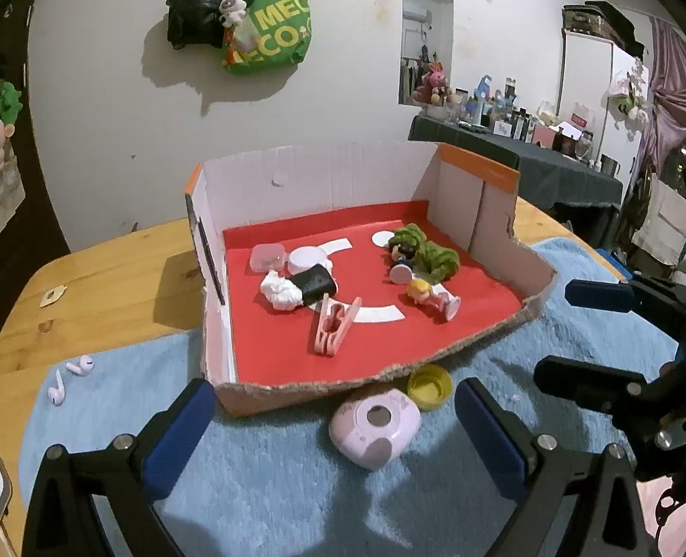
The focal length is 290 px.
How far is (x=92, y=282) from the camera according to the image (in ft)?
0.93

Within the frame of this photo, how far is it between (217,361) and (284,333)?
65mm

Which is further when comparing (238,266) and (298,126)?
(298,126)

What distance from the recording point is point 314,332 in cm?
21.9

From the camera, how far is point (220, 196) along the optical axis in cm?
27.2

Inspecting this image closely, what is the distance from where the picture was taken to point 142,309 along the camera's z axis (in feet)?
0.81

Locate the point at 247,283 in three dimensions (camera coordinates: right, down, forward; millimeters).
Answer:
(-92, 5, 268)

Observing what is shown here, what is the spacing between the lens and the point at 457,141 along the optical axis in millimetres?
1024

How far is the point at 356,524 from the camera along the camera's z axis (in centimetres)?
11.4

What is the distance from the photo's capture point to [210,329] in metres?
0.17

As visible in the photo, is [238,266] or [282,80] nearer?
[238,266]

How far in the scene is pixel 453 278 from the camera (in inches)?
10.83

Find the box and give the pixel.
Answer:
(490,215)

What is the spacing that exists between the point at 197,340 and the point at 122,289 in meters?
0.16

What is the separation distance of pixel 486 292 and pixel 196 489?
0.924 ft

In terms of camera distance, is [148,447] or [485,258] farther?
[485,258]

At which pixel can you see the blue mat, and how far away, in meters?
(263,498), 0.124 meters

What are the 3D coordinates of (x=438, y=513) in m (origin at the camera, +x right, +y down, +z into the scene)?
(0.055, 0.130, 0.117)

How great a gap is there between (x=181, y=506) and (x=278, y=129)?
1304 millimetres
